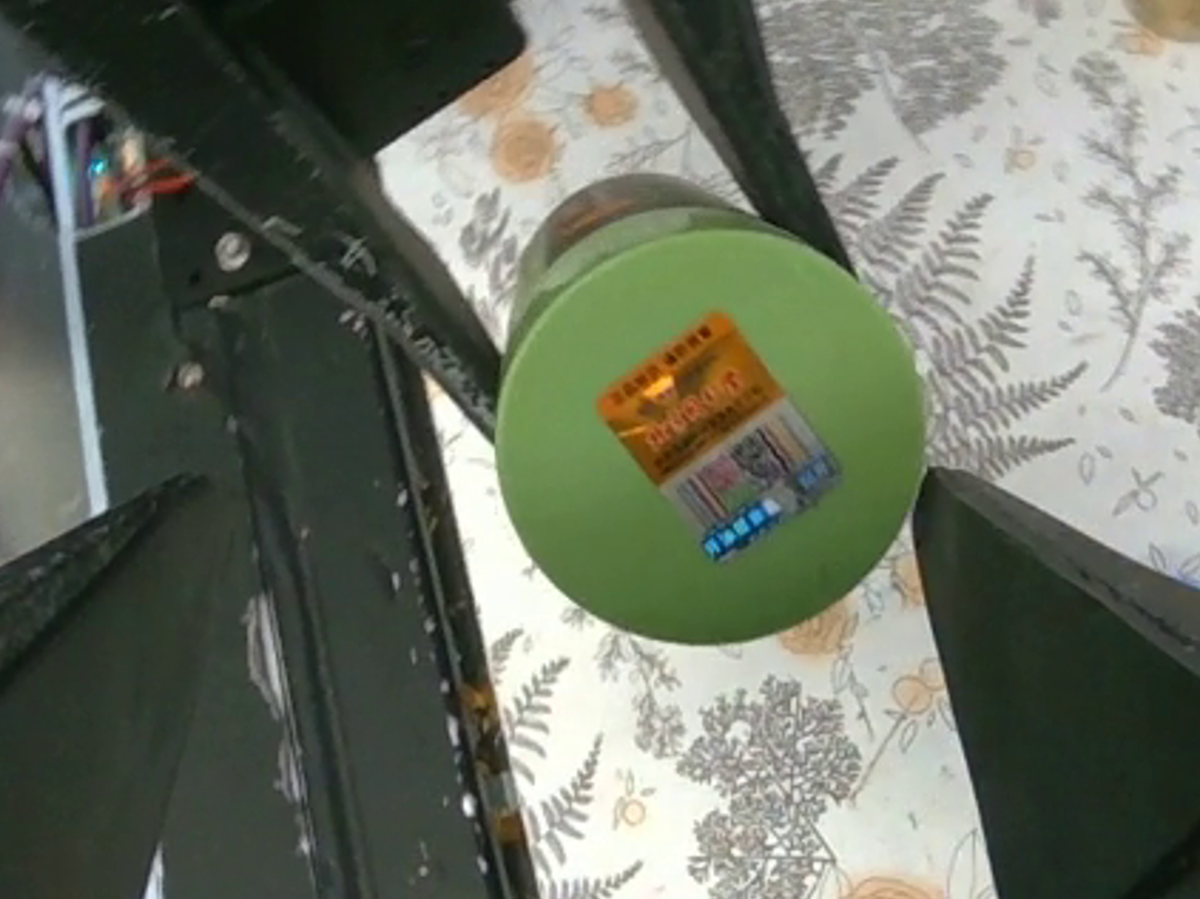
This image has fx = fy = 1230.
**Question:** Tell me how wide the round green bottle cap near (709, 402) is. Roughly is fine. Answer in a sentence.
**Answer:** Measured across, the round green bottle cap near (709, 402) comes to 5 centimetres.

